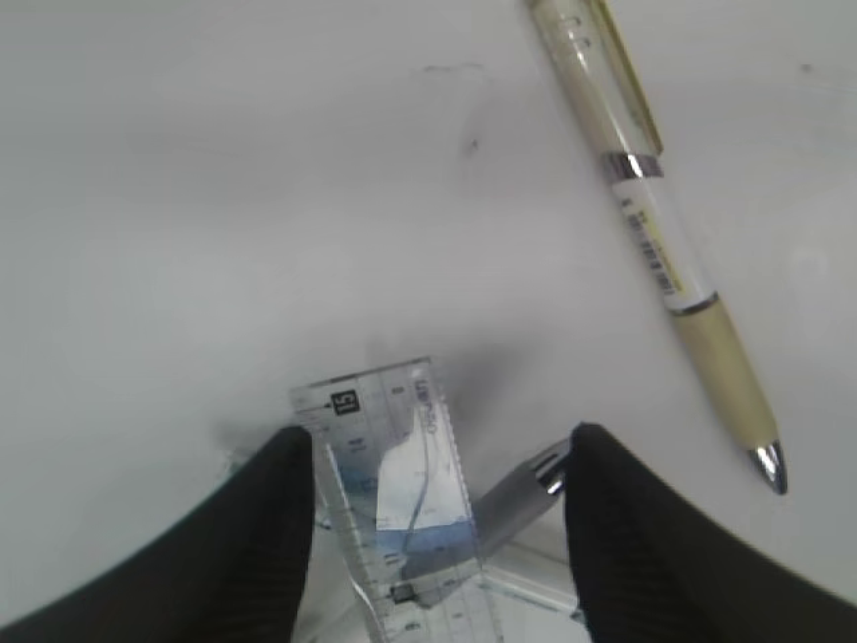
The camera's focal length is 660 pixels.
The beige pen located at 579,32 — depth, in mm? Just the number.
144
From the wrist cam's point of view, where is the beige pen located at 579,32 relative to the gripper's aim, horizontally and vertically, in mm?
30 to the right, 75 up
Forward gap along the approach axis between gripper tips and the ruler located at 388,469, in mm? Just the number.
9
